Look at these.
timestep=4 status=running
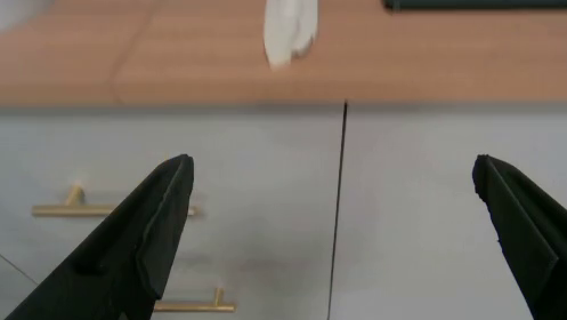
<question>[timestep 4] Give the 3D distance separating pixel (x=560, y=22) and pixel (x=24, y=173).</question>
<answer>Looks like 461 millimeters.</answer>
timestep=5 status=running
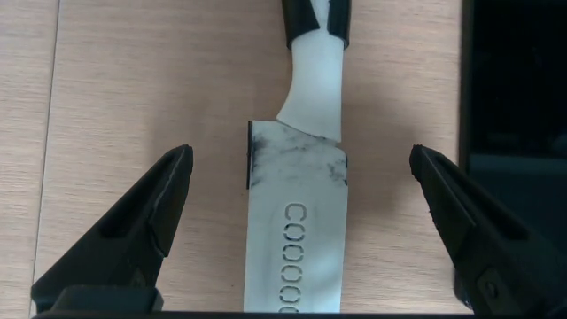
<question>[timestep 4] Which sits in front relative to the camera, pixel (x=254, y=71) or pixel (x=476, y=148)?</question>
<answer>I'd say pixel (x=254, y=71).</answer>
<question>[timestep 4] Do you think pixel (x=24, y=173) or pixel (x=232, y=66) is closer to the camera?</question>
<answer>Pixel (x=232, y=66).</answer>
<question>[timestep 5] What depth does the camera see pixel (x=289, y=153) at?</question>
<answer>128 millimeters.</answer>
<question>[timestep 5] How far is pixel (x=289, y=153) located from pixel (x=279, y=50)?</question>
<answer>Around 64 millimeters, point to point.</answer>
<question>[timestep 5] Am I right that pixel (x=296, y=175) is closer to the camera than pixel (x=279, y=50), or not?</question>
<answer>Yes</answer>
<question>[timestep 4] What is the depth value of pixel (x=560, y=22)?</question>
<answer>258 millimeters from the camera.</answer>
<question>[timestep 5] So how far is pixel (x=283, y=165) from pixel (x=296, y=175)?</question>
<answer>Around 8 millimeters.</answer>
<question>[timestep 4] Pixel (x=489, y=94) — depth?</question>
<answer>Depth: 233 millimeters.</answer>
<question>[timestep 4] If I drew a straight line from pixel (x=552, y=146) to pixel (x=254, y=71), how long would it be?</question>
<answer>Somewhere around 232 millimeters.</answer>
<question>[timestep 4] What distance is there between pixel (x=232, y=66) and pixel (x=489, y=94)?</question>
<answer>Just about 167 millimeters.</answer>
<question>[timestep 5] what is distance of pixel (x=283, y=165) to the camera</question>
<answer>Somewhere near 127 millimeters.</answer>
